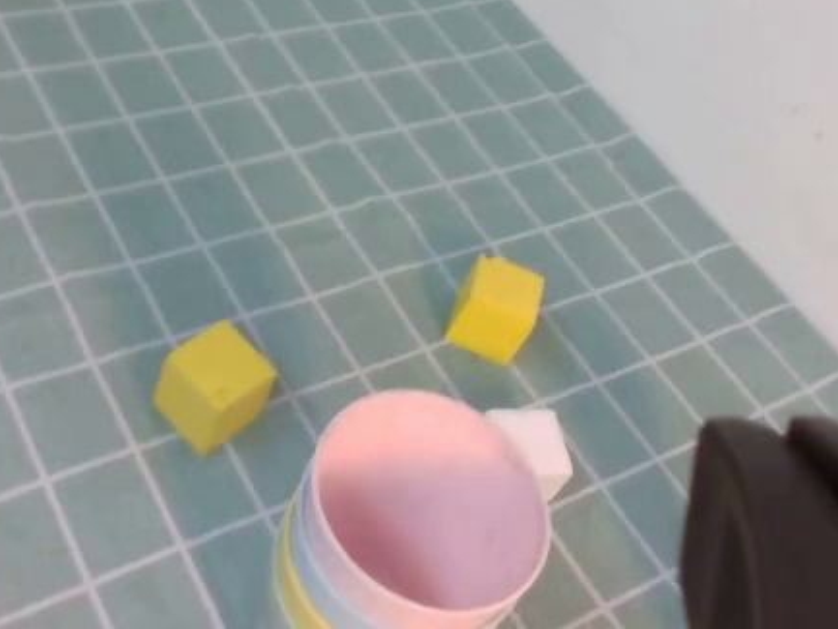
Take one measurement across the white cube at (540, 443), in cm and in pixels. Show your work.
Physical size ≈ 3.6 cm
Edges: (515, 408), (567, 480)
Size in pixels = sqrt((567 - 515)^2 + (480 - 408)^2) = 89 px
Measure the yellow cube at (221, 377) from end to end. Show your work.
Physical size ≈ 4.5 cm
Edges: (173, 423), (252, 349)
Size in pixels = sqrt((252 - 173)^2 + (423 - 349)^2) = 108 px
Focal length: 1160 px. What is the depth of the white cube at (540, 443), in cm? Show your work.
Distance = focal length * physical size / size in pixels = 1160 * 3.6 / 89 = 46.9 cm
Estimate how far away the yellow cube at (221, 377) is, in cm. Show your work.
Distance = focal length * physical size / size in pixels = 1160 * 4.5 / 108 = 48.3 cm
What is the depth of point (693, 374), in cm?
58.5
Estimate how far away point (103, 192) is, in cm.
57.3
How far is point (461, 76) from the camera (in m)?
0.708
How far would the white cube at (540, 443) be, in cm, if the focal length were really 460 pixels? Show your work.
Distance = focal length * physical size / size in pixels = 460 * 3.6 / 89 = 18.6 cm
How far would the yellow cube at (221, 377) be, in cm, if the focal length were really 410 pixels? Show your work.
Distance = focal length * physical size / size in pixels = 410 * 4.5 / 108 = 17.1 cm
